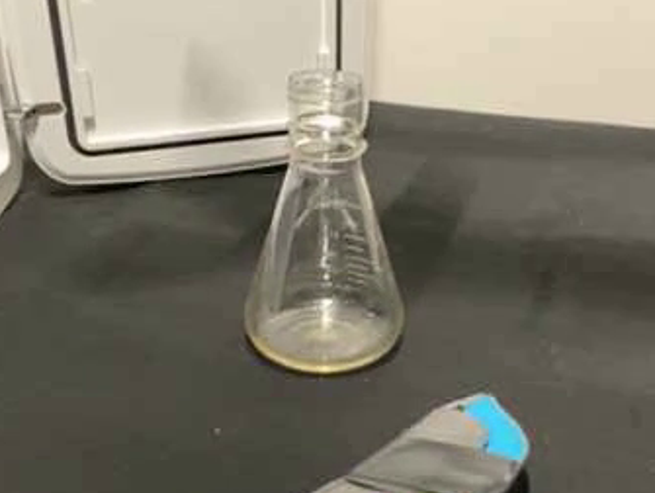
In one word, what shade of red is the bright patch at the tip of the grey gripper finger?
Blue
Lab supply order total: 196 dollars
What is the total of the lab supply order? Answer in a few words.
196 dollars
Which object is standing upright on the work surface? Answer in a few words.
A clear conical flask
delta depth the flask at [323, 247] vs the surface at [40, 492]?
6.4 cm
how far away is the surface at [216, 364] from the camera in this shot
42.2 cm
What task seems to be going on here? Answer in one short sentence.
The gripper seems to be approaching a flask to handle it.
